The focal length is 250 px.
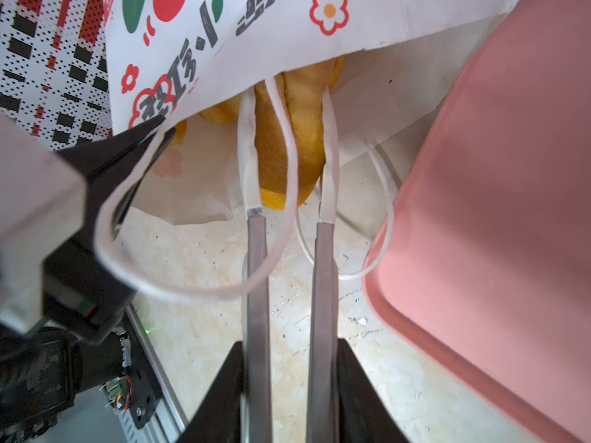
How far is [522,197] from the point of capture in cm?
15.2

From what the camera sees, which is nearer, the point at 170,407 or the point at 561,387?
the point at 561,387

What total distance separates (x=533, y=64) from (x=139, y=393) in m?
0.51

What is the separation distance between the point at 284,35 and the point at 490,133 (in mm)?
140

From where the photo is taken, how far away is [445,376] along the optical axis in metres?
0.17

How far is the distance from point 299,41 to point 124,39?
0.549 ft

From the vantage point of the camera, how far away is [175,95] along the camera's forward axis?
0.516 feet

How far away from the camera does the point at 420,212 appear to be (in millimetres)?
180

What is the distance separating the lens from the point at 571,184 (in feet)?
0.47

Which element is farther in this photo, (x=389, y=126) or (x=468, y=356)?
(x=389, y=126)

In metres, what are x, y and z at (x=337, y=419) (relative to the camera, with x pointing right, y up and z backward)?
(0.010, -0.046, -0.063)

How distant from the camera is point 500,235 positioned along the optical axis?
0.16m

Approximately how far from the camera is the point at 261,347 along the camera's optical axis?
76 mm

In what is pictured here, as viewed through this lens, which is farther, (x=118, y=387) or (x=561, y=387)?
(x=118, y=387)

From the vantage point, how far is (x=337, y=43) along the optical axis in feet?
0.36

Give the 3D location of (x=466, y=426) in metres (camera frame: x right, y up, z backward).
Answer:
(0.107, -0.121, -0.164)

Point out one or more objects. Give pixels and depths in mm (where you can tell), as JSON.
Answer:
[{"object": "white cord handle", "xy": [195, 294]}, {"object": "pink tray", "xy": [521, 191], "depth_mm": 153}, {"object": "bag", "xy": [272, 34], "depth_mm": 112}]
